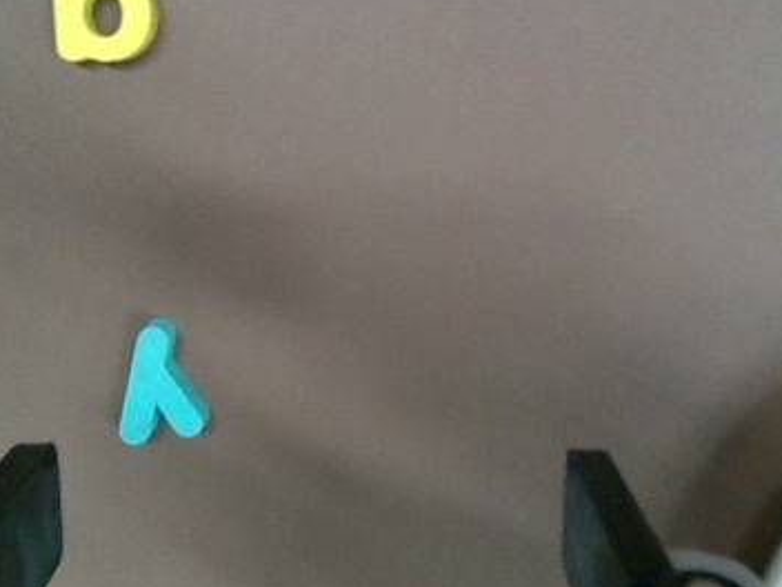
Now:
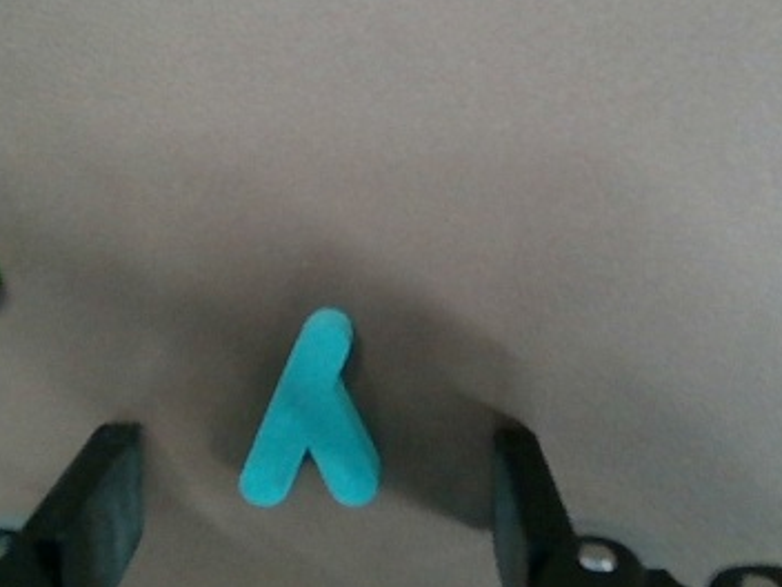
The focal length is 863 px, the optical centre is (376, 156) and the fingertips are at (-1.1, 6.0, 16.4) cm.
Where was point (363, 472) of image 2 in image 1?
[193, 414]
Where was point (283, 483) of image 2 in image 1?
[145, 429]
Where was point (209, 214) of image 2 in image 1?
[78, 269]
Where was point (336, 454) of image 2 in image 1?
[175, 405]
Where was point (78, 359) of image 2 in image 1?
[14, 372]
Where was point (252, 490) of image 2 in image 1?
[127, 436]
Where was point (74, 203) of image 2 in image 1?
out of view
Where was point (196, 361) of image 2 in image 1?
[88, 361]
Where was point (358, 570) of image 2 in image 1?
[207, 476]
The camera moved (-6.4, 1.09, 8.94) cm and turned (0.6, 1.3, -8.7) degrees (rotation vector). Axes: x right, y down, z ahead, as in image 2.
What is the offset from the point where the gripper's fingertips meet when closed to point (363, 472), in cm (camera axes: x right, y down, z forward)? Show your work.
Same point in image 1: (193, 414)
Lens distortion: small
Without the rotation = (193, 414) rotated by (-0.6, -1.3, 8.7) degrees = (134, 393)
Parallax in x = 134 - 363 = -229 px
Pixels from centre = 134 - 376 = -242 px
Depth = (focal length * move right - pixels from centre * move ahead) / parallax = (863 * (-6.4) - (-242) * 8.94) / (-229) = (-5523.2 - (-2163.48)) / (-229) = -3359.72 / (-229) = 14.7 cm
Right of the camera = (x - centre x) * depth / focal length = (363 - 376) * 14.7 / 863 = -0.2 cm
Down from the camera = (y - centre y) * depth / focal length = (472 - 156) * 14.7 / 863 = 5.4 cm
From the fingertips = (right, down, depth) - fingertips = (-0.2, 5.4, 14.7) - (-1.1, 6.0, 16.4) = (0.9, -0.6, -1.7) cm
Is that point where the fingertips would close? yes
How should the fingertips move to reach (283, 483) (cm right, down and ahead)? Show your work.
Same point in image 1: (145, 429)
Lens distortion: small
Without the rotation = (145, 429) rotated by (-0.6, -1.3, 8.7) degrees = (83, 401)
Parallax in x = 83 - 283 = -200 px
Pixels from centre = 83 - 376 = -293 px
Depth = (focal length * move right - pixels from centre * move ahead) / parallax = (863 * (-6.4) - (-293) * 8.94) / (-200) = (-5523.2 - (-2619.42)) / (-200) = -2903.78 / (-200) = 14.5 cm
Right of the camera = (x - centre x) * depth / focal length = (283 - 376) * 14.5 / 863 = -1.6 cm
Down from the camera = (y - centre y) * depth / focal length = (483 - 156) * 14.5 / 863 = 5.5 cm
From the fingertips = (right, down, depth) - fingertips = (-1.6, 5.5, 14.5) - (-1.1, 6.0, 16.4) = (-0.5, -0.5, -1.9) cm
Is that point where the fingertips would close? yes
